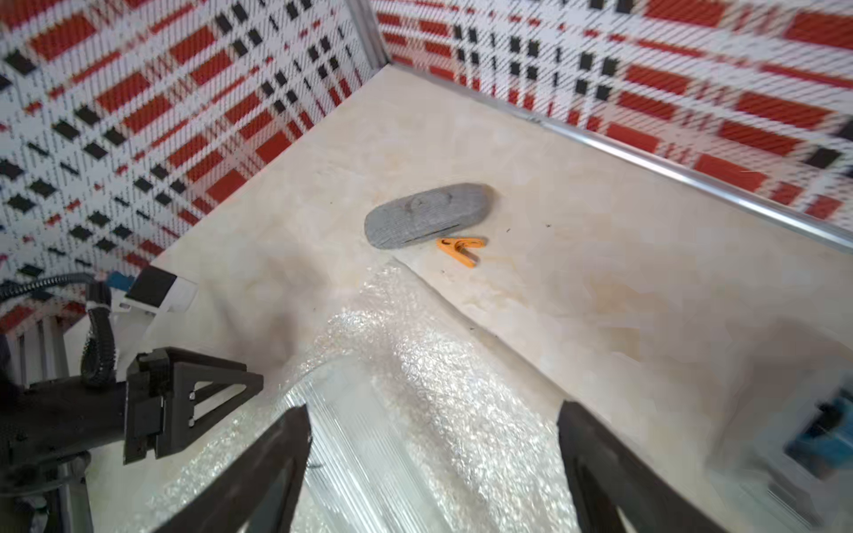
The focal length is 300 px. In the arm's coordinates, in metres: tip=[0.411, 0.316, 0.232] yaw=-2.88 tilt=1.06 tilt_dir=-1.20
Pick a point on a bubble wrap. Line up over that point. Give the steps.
Bubble wrap: at (481, 445)
Going straight down, the gripper lands at: (473, 461)
Error right in the image: about 0.007 m
Error up in the image: about 0.012 m
Image right, in the arm's axes = (cos(yaw), sin(yaw)) = (cos(-2.88), sin(-2.88)) = (-0.966, -0.259)
Image up, in the arm's axes = (-sin(yaw), cos(yaw)) = (0.259, -0.966)
Move = error right * image right + error up * image up = 0.007 * (-0.966, -0.259) + 0.012 * (0.259, -0.966) = (-0.004, -0.013) m
New position = tip + move = (0.411, 0.316) + (-0.004, -0.013) = (0.407, 0.303) m
Distance to move = sqrt((-0.004)^2 + (-0.013)^2) = 0.014 m
Already lined up (within 0.02 m)? 0.014 < 0.02, so yes
